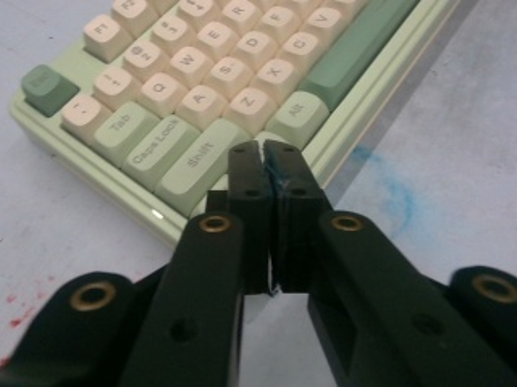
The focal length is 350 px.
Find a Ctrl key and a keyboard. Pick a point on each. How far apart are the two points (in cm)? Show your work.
Ctrl key: at (49, 87), depth ~ 15.3 cm
Keyboard: at (186, 76), depth ~ 15.4 cm
Gap in the image plane ~ 6.1 cm
Depth gap = 15.4 - 15.3 = 0.1 cm
Distance = sqrt(gap in the image plane**2 + depth gap**2) = sqrt(6.1**2 + 0.1**2) = 6.1 cm
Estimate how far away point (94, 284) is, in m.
0.06
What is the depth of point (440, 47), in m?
0.18
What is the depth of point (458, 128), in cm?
15.7
